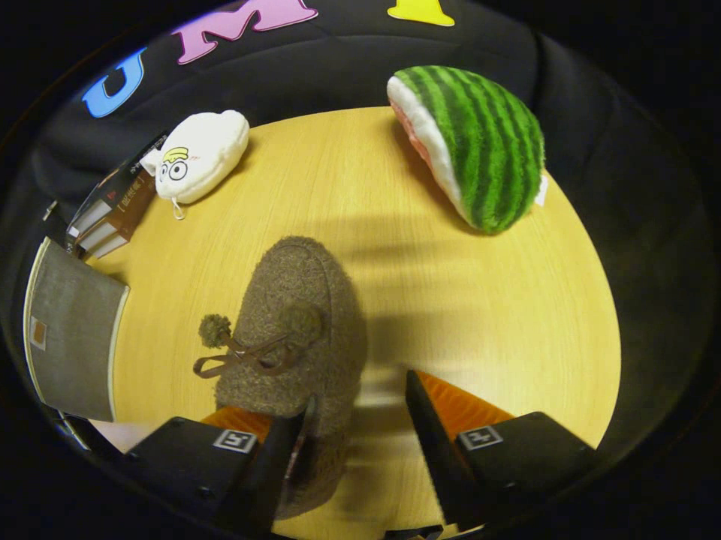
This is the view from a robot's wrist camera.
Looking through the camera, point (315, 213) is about 0.255 m away.
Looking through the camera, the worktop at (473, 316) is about 0.179 m away.
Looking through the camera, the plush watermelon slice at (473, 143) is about 0.162 m away.
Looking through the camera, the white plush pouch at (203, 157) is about 0.251 m away.
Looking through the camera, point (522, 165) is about 0.163 m away.
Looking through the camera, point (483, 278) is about 0.193 m away.
